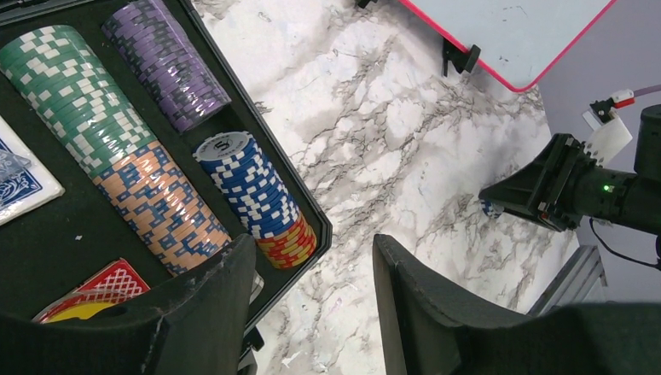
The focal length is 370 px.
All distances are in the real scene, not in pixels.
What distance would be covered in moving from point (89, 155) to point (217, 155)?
0.222ft

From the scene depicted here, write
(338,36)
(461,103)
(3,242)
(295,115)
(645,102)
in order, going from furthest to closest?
(645,102) → (461,103) → (338,36) → (295,115) → (3,242)

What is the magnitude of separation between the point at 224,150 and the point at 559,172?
38.3 centimetres

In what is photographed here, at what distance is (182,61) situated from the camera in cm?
20.8

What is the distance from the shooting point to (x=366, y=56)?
397 mm

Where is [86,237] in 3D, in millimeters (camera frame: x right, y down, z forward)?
(-122, 25, 183)

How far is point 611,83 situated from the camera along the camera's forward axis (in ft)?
2.009

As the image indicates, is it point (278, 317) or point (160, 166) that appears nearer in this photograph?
point (160, 166)

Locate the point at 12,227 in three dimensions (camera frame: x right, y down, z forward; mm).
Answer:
(-145, 18, 167)

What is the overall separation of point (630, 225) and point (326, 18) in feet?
1.230

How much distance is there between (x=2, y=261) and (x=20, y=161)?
4.5 cm

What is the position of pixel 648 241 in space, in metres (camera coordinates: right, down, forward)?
(0.576, 0.097, 0.654)

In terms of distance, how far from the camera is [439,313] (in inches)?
2.75

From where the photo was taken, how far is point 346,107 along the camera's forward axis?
371 millimetres

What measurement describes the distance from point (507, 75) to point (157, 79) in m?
0.444

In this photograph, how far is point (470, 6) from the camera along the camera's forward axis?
1.375ft

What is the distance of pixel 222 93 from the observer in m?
0.223

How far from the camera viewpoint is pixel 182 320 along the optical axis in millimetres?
75

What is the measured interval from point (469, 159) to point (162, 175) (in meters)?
0.410

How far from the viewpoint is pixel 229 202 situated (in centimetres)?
23.2

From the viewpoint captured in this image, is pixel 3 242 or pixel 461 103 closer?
pixel 3 242

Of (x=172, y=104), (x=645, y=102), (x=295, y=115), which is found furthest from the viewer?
(x=645, y=102)

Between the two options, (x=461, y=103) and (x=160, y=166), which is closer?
(x=160, y=166)
